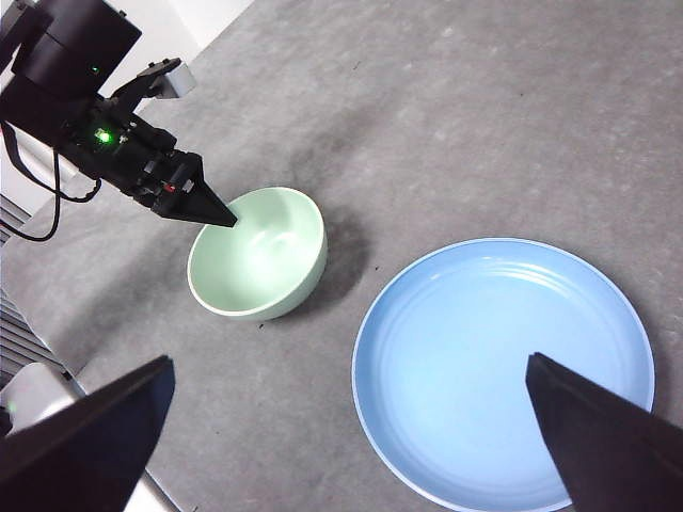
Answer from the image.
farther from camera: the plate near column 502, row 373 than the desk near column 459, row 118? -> No.
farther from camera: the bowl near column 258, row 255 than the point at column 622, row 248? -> Yes.
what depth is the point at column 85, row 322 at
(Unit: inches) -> 21.6 in.
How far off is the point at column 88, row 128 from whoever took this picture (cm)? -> 36.0 cm.
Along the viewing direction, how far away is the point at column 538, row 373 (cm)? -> 11.4 cm.
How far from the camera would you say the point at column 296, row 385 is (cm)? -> 40.6 cm.
